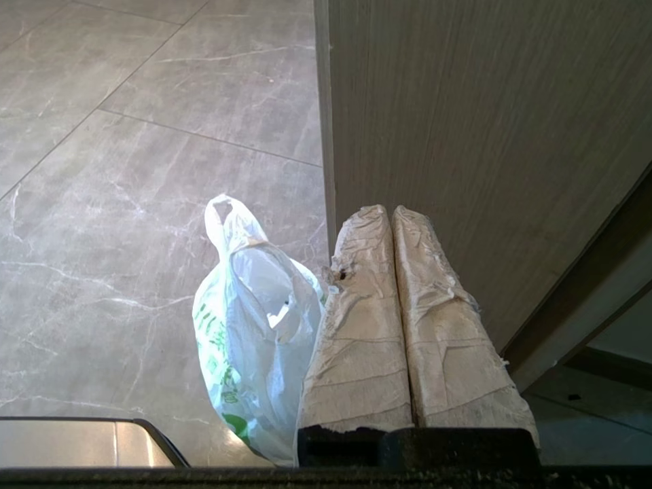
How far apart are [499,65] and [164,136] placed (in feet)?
3.356

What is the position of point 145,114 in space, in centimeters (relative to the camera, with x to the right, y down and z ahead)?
(-46.4, -33.6, 115.6)

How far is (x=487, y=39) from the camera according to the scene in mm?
215

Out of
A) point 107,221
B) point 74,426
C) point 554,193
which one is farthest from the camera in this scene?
point 107,221

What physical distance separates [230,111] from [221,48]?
0.987ft

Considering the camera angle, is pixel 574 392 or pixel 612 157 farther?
pixel 574 392

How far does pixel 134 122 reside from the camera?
44.85 inches

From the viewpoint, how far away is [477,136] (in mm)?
262

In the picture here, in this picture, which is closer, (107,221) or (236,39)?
(107,221)

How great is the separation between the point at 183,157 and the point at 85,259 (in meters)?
0.320

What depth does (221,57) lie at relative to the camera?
4.249ft

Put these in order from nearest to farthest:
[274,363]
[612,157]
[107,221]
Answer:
1. [612,157]
2. [274,363]
3. [107,221]

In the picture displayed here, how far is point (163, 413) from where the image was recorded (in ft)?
2.381

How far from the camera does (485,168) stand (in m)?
0.278

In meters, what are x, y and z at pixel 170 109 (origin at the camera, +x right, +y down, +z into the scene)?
(-0.405, -0.351, 1.165)

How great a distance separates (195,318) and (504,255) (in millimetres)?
521

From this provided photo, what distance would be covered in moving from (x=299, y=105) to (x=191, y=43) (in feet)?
1.471

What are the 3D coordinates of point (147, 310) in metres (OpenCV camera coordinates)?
(-0.331, 0.122, 0.835)

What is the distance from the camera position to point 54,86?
4.041 feet

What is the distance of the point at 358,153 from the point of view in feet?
0.994

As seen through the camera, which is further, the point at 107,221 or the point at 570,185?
the point at 107,221

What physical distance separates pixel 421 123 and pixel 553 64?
0.079m

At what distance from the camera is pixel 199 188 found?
1005 mm
